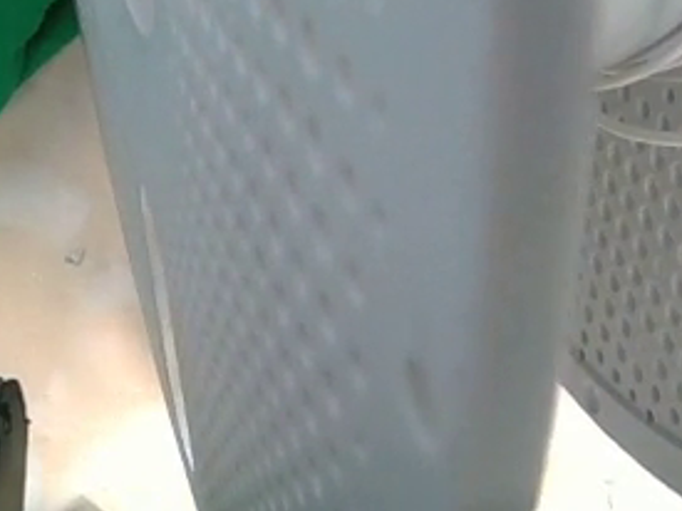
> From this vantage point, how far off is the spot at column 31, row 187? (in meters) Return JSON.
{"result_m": 0.212}
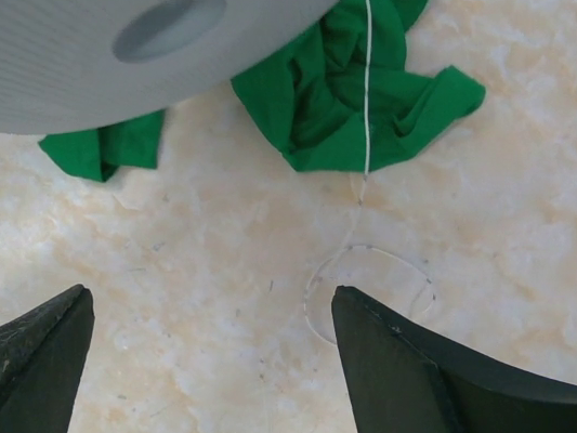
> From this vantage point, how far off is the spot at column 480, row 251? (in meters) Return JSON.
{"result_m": 0.346}
